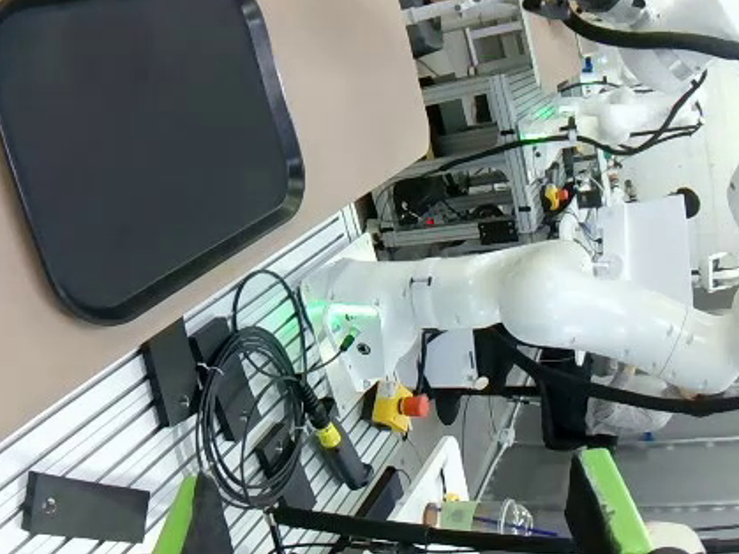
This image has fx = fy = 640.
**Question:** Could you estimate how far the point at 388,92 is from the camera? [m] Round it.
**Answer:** The range from the camera to the point at 388,92 is 0.93 m.

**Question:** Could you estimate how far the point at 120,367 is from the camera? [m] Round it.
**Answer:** The range from the camera to the point at 120,367 is 0.65 m.

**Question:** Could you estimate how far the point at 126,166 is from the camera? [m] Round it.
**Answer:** The range from the camera to the point at 126,166 is 0.49 m.

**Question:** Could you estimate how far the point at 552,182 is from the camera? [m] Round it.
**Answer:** The range from the camera to the point at 552,182 is 2.55 m.

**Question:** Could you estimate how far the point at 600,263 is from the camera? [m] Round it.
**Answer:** The range from the camera to the point at 600,263 is 2.40 m.

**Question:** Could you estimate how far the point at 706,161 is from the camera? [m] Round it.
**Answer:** The range from the camera to the point at 706,161 is 4.36 m.

